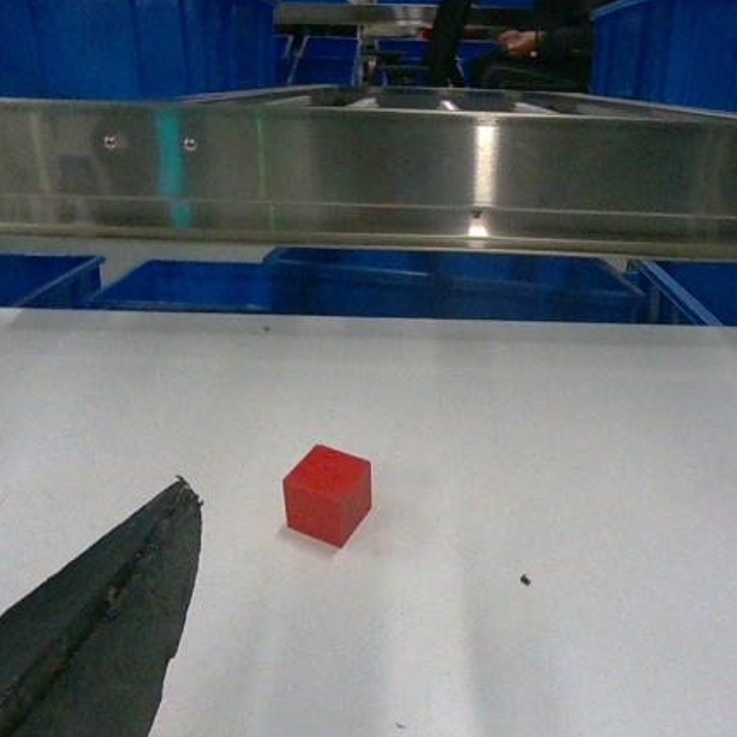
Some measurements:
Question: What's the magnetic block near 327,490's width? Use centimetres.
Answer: Around 4.9 centimetres, I'd say.

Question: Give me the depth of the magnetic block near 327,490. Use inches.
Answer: It's about 14.0 inches away.

